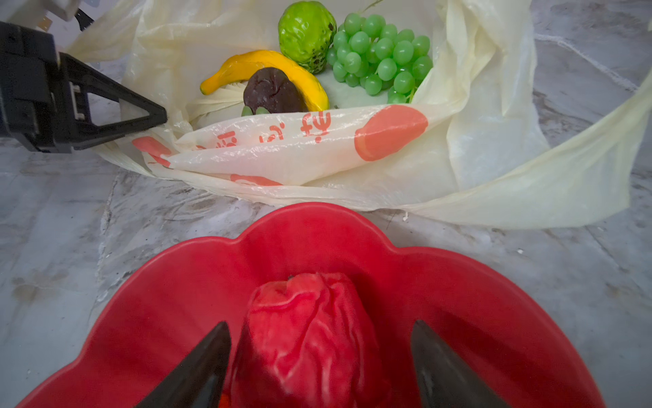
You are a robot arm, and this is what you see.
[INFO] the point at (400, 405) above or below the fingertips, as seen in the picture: below
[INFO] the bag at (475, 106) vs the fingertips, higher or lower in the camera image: higher
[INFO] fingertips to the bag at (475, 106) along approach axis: 0.085 m
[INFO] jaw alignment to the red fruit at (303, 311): 0.007 m left, 0.013 m up
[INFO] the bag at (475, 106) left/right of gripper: right
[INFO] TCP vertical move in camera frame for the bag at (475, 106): up
